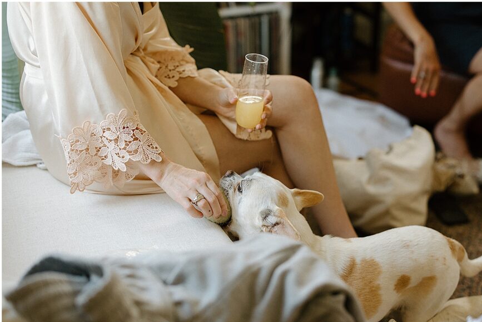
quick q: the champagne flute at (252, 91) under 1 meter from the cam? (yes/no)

no

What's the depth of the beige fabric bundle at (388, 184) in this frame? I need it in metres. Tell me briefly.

About 1.92 meters from the camera.

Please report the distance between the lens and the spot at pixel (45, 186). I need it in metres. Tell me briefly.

1.50 meters from the camera.

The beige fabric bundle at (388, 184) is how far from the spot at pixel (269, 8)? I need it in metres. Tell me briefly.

About 1.03 meters, straight-line.

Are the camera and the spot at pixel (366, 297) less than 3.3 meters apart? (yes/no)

yes

